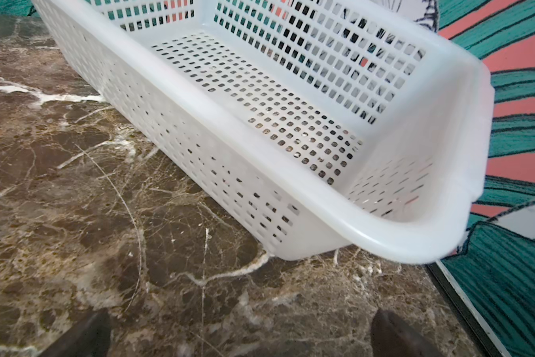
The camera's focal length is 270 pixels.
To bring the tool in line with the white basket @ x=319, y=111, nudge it right.
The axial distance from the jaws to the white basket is 9.8 inches.
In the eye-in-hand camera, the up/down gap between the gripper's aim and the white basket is 0.3 inches up.
